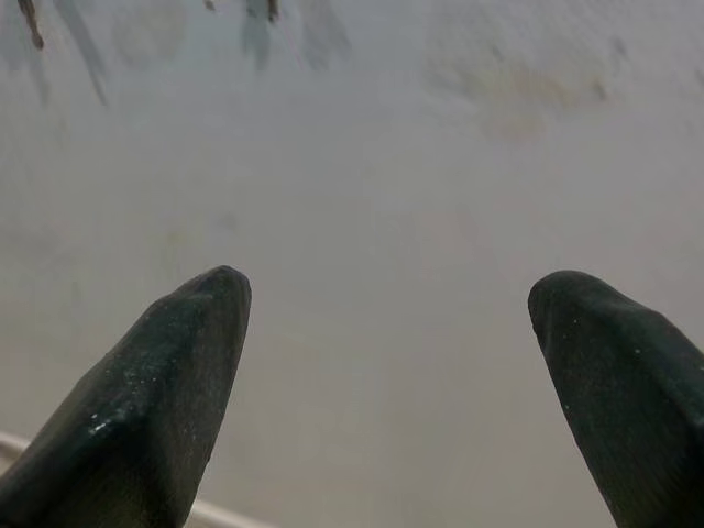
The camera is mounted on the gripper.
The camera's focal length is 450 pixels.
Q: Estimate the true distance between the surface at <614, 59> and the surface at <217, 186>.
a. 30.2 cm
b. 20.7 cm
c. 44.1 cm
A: a. 30.2 cm
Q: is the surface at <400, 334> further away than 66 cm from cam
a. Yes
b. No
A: b. No
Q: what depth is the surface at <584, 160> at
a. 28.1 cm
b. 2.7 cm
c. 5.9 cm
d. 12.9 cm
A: a. 28.1 cm
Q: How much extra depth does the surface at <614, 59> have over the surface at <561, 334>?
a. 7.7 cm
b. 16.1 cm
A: b. 16.1 cm
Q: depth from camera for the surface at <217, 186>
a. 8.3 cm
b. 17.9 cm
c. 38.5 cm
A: c. 38.5 cm
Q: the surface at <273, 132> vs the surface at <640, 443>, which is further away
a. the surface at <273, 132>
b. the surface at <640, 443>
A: a. the surface at <273, 132>
